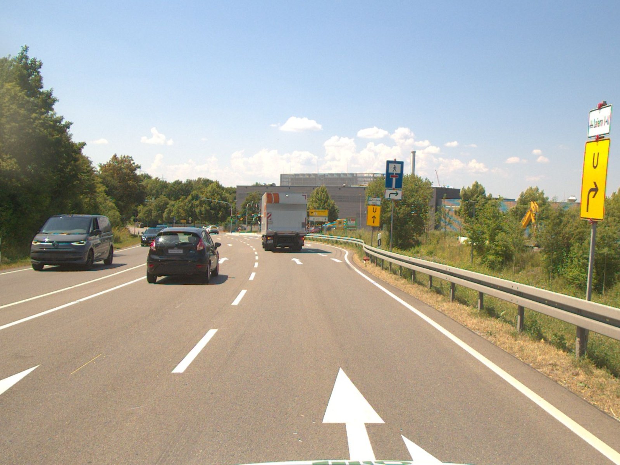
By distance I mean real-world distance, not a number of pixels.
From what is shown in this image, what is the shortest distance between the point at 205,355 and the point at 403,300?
6.62 metres

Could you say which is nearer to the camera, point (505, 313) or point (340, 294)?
point (505, 313)

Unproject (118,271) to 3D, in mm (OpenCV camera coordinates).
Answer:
(-6649, 1274, 21973)

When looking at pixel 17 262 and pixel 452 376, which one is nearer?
pixel 452 376

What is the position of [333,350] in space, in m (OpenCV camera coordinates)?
(0.29, 1.42, 7.89)

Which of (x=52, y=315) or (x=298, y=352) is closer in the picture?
(x=298, y=352)

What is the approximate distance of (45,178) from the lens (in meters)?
34.5

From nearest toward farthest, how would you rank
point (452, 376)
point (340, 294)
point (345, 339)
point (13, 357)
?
point (452, 376) → point (13, 357) → point (345, 339) → point (340, 294)

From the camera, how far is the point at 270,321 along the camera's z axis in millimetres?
10411

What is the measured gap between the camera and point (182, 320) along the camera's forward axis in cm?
1044

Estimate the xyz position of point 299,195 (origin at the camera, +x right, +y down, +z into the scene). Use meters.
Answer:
(-0.65, -2.13, 38.24)

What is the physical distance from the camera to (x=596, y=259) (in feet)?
98.1

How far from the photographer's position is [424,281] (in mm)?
17322

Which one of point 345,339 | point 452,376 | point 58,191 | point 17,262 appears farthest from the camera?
point 58,191

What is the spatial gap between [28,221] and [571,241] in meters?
28.7

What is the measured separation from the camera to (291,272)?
21150 mm

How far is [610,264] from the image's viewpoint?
2988 cm

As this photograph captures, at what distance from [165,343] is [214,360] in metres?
1.27

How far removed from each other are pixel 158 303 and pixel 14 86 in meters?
22.9

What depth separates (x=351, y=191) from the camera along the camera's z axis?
2823 centimetres

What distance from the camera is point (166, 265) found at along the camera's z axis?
52.1ft

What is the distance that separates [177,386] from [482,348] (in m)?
3.99

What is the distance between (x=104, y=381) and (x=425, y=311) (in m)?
6.74
